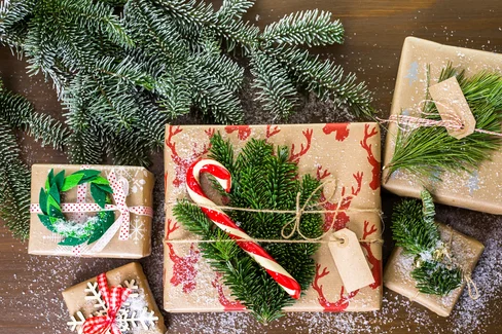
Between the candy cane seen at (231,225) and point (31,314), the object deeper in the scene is point (31,314).
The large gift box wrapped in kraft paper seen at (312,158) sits 0.785 m from the camera.
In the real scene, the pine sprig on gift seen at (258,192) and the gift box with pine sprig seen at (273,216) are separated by 0.031 m, point to point.
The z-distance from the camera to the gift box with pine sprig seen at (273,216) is 0.756 m.
